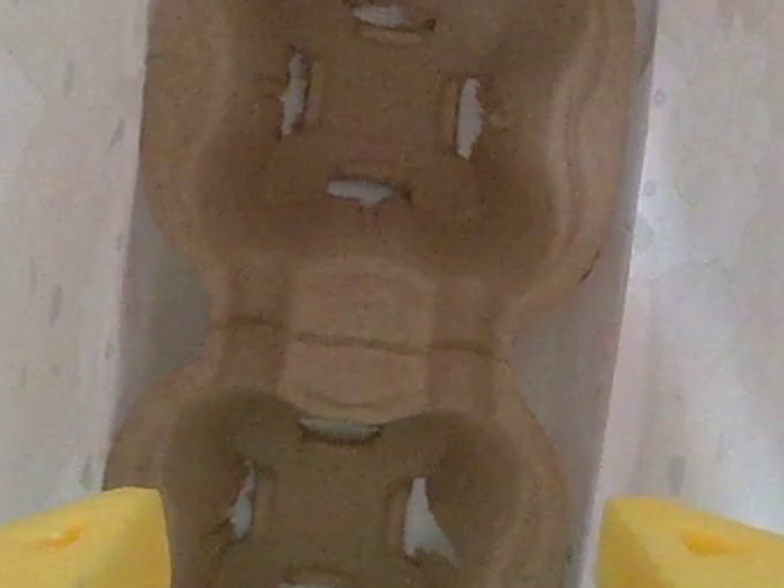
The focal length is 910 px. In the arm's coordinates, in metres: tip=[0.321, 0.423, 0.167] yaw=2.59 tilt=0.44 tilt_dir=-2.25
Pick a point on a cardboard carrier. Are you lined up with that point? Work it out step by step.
Cardboard carrier: at (390, 88)
Going straight down, the gripper lands at: (354, 337)
Offset right in the image ≈ 0.010 m
Offset up in the image ≈ 0.059 m
Image right, in the arm's axes = (cos(yaw), sin(yaw)) = (cos(2.59), sin(2.59)) = (-0.852, 0.524)
Image up, in the arm's axes = (-sin(yaw), cos(yaw)) = (-0.524, -0.852)
Move = offset right · image right + offset up · image up = 0.010 · (-0.852, 0.524) + 0.059 · (-0.524, -0.852) = (-0.039, -0.045) m
New position = tip + move = (0.321, 0.423) + (-0.039, -0.045) = (0.282, 0.378) m
Distance to move = √((-0.039)² + (-0.045)²) = 0.060 m
Lined up (within 0.02 m)? 0.060 ≥ 0.02, so no
